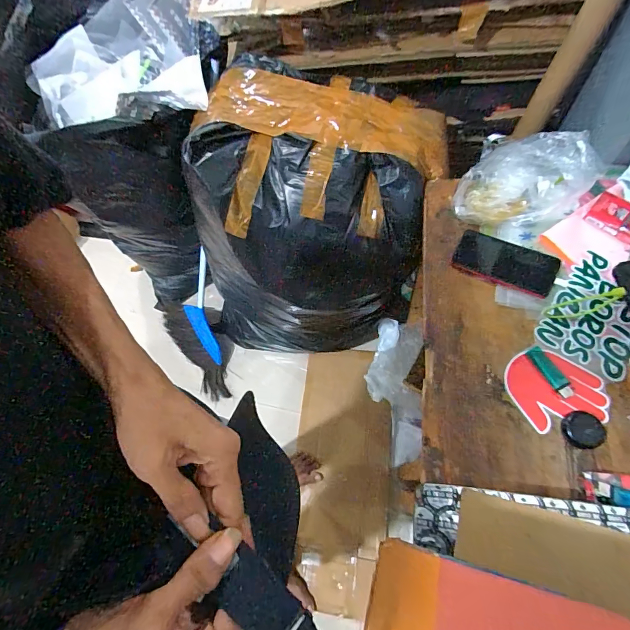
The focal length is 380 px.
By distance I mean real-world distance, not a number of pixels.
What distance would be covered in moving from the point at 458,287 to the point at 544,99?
2.178 ft

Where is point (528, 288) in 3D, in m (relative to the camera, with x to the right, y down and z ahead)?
(0.336, -0.042, 0.592)

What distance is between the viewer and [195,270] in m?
1.468

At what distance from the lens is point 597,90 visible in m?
0.845

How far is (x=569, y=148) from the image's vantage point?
1.741 feet

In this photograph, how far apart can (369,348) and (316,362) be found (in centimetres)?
19.1

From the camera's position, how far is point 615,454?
48.9 cm

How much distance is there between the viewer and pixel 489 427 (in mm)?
524

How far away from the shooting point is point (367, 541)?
1.093 metres

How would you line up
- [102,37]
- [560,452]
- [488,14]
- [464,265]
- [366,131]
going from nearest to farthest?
[560,452]
[464,265]
[366,131]
[488,14]
[102,37]

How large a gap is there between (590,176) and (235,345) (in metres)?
1.164

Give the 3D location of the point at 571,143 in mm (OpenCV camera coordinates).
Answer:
(359, -240, 525)

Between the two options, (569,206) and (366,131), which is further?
(366,131)

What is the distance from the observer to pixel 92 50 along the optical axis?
877 millimetres

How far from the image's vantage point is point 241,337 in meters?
1.331

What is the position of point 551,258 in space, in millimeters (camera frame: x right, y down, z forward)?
(378, -90, 599)

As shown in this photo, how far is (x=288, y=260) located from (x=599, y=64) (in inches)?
31.64

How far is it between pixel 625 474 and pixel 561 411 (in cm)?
9.5

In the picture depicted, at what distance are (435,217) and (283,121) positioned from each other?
35.3 cm

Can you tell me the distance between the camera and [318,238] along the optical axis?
2.426ft

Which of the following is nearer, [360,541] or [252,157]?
[252,157]

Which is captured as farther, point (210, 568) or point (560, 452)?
point (560, 452)

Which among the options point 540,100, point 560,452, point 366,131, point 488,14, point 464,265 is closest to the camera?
point 560,452
